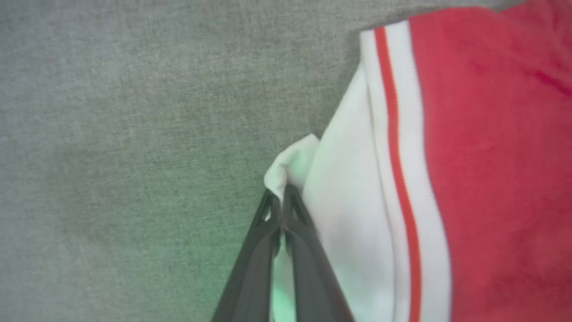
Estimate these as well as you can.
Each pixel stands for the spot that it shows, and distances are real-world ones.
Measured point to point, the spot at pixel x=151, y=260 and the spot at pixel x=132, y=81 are 8.6 centimetres apart.
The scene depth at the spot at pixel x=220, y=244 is 10.5 centimetres.
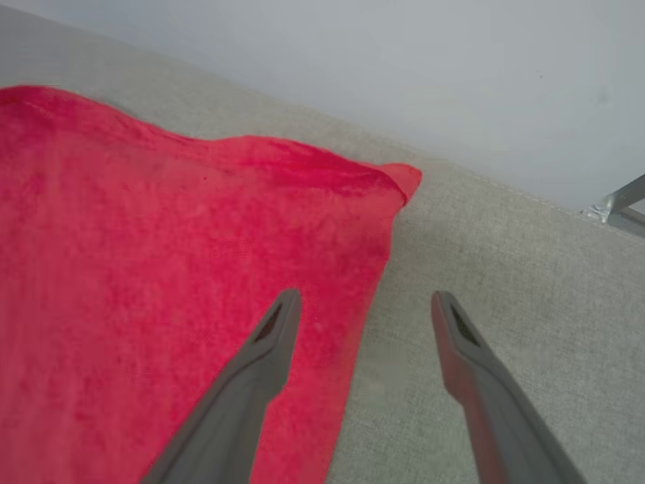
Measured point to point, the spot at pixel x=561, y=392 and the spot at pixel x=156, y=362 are 24.2 centimetres apart.
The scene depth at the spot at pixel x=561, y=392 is 19.0 centimetres.
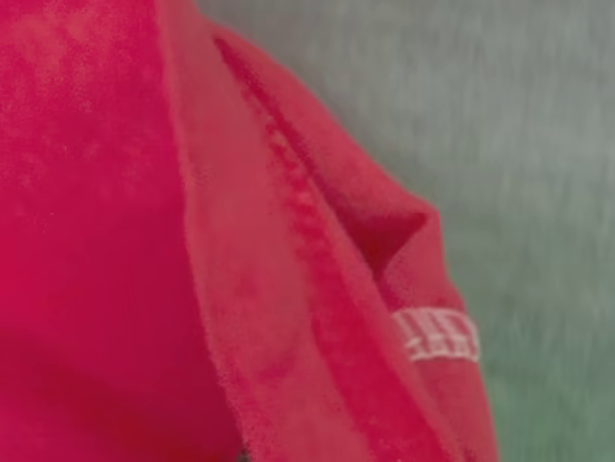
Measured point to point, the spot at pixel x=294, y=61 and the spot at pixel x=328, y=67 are 0.6 centimetres apart.
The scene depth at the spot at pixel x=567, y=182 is 13.1 centimetres.
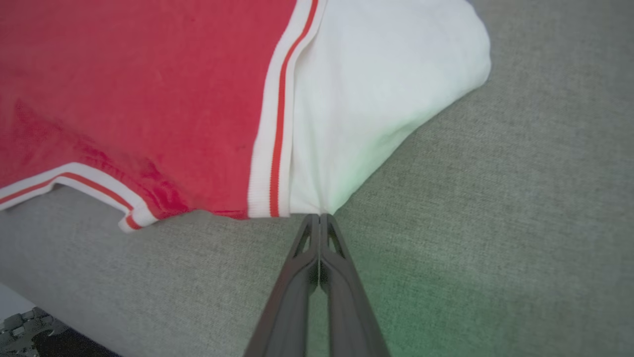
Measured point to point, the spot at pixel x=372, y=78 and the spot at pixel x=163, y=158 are 10.5 centimetres apart.
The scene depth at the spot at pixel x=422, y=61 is 10.9 centimetres.
